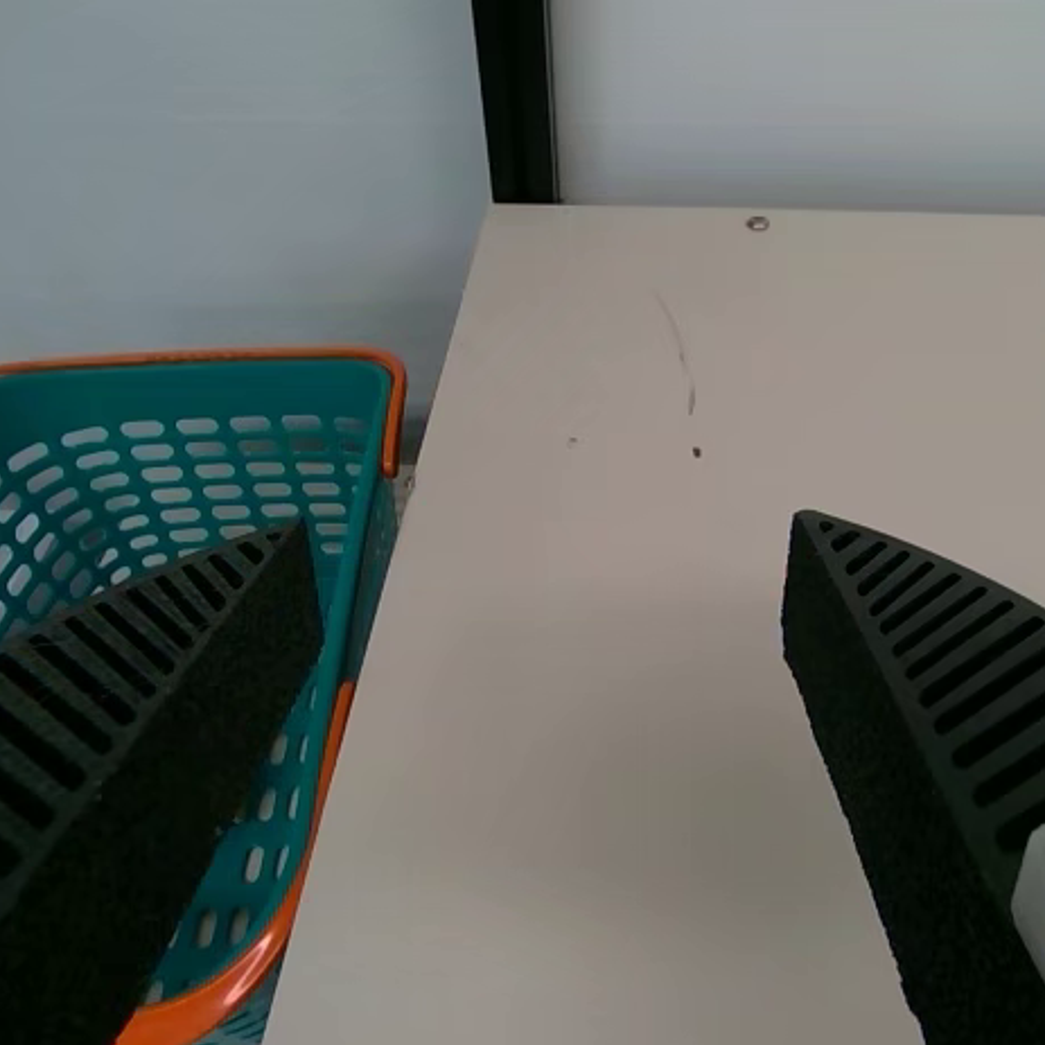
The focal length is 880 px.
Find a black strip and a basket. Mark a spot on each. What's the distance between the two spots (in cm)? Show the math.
Black strip: at (524, 95), depth ~ 51.2 cm
Basket: at (48, 479), depth ~ 55.0 cm
Gap in the image plane ~ 37.6 cm
Depth gap = 55.0 - 51.2 = 3.8 cm
Distance = sqrt(gap in the image plane**2 + depth gap**2) = sqrt(37.6**2 + 3.8**2) = 37.8 cm
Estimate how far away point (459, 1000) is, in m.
0.259
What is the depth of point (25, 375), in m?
0.517
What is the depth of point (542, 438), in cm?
41.9
